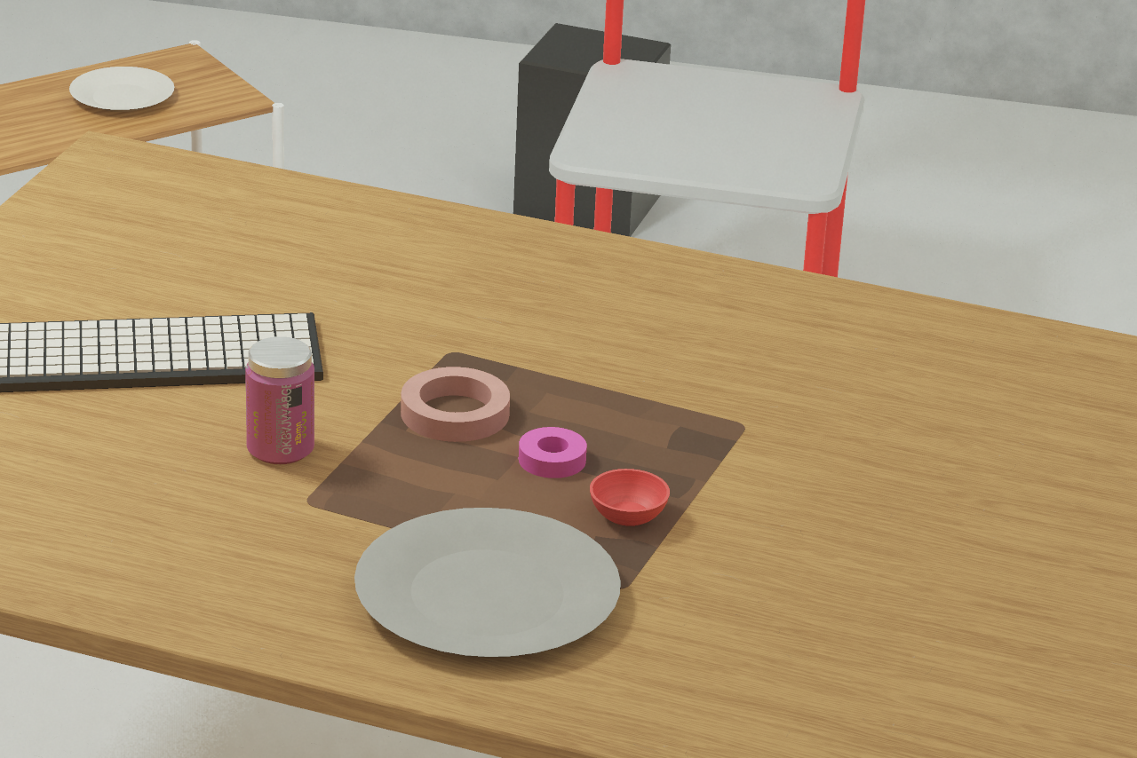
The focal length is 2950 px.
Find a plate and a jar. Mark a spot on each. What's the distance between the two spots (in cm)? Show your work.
Plate: at (487, 581), depth ≈ 283.5 cm
Jar: at (280, 400), depth ≈ 296.7 cm
Gap across the image ≈ 27.3 cm
Depth gap = 296.7 - 283.5 = 13.2 cm
Distance = √(gap across the image² + depth gap²) = √(27.3² + 13.2²) = 30.3 cm
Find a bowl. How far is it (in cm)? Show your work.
Location: (629, 495)
Opposite edges: (592, 497), (668, 497)
Apparent size = 668 - 592 = 76 px
Actual size ≈ 7.6 cm
Depth = focal length · actual size / apparent size = 2950 · 7.6 / 76 = 295.0 cm
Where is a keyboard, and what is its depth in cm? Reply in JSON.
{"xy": [141, 351], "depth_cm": 316.7}
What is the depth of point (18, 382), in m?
3.107
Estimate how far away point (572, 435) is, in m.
3.049
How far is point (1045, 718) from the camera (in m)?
2.690
